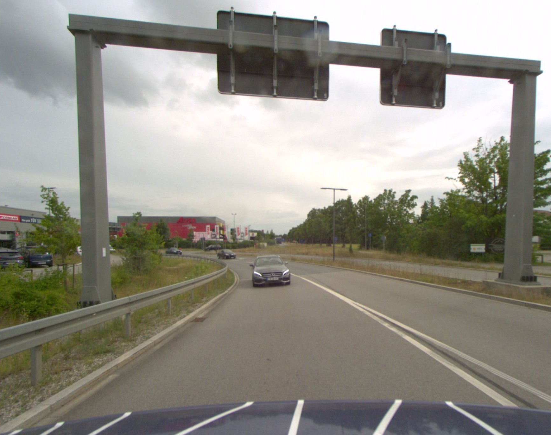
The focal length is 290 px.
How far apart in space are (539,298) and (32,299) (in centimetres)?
1998

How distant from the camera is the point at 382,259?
28.4m

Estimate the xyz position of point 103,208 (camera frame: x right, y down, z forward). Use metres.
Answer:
(-4.12, -0.16, 7.54)

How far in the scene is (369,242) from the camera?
50.7 m

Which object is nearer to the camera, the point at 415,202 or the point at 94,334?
the point at 94,334

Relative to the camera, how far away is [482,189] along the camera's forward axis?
914 inches

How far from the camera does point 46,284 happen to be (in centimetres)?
1545

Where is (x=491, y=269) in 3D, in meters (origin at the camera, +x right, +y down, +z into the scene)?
(13.09, 3.07, 15.95)

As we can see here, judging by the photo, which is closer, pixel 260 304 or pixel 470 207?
pixel 260 304

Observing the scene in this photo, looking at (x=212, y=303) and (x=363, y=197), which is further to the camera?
(x=363, y=197)

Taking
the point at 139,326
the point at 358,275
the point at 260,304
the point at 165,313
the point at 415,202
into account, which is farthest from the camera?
the point at 415,202

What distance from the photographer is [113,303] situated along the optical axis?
750 centimetres

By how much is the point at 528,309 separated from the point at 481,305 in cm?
112

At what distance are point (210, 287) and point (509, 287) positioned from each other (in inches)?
461

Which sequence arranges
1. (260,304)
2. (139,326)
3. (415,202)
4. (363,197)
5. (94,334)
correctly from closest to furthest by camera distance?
(94,334) → (139,326) → (260,304) → (415,202) → (363,197)

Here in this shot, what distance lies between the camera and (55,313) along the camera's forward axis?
48.0 ft

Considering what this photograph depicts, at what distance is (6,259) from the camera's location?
23.4m

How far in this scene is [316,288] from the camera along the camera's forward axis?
12453mm

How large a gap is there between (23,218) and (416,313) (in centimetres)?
5939

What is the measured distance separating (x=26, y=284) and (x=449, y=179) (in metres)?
28.4

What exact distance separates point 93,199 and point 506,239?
36.3ft

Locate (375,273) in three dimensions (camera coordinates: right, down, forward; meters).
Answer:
(5.87, 3.26, 15.93)

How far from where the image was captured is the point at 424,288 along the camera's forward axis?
10.4m
